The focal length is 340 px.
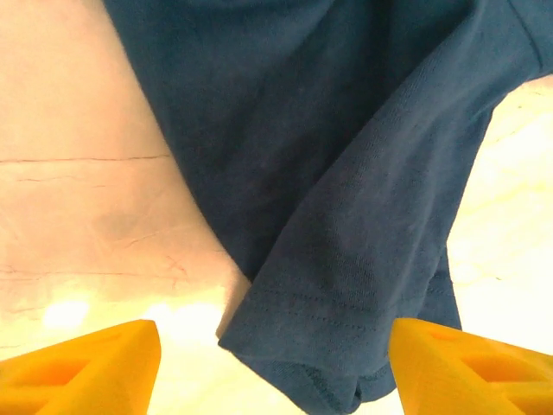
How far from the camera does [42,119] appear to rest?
10.1cm

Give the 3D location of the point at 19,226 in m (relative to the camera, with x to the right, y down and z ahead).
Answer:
(-0.078, 0.006, 0.104)

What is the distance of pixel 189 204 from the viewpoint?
0.12 meters

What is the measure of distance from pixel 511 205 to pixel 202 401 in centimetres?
16.1

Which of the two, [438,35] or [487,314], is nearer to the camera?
[438,35]

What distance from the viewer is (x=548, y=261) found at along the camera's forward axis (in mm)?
170

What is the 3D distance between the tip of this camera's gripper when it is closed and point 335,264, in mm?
38

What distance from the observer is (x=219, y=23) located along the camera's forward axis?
110mm

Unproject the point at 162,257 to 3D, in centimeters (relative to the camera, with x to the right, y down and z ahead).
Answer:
(-3.8, 1.7, 11.7)

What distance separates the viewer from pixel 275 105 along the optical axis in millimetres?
120

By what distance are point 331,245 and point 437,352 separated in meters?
0.05

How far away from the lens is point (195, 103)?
0.367 ft

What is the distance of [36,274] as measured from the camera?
10.8 cm

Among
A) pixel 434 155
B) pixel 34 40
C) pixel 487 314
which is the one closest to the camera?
pixel 34 40

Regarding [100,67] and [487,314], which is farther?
[487,314]

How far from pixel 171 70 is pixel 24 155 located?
5.1cm

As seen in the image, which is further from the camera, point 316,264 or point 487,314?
point 487,314

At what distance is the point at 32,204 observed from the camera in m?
0.10

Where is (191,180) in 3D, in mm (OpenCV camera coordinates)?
(-27, -10, 115)

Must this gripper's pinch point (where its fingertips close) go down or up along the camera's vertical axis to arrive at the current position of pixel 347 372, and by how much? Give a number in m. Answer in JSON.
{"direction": "down", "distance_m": 0.027}

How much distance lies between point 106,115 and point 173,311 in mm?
70

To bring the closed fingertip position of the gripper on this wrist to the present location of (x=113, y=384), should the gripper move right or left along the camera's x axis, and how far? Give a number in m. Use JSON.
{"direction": "left", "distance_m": 0.033}

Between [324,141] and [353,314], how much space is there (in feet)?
0.21

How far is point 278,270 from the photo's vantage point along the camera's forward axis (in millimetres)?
122

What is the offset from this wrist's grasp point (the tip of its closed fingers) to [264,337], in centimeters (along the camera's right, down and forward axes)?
(-0.3, 1.2, 3.2)

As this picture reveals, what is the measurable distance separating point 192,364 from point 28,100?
0.10 metres

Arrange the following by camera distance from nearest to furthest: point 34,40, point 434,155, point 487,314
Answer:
point 34,40, point 434,155, point 487,314
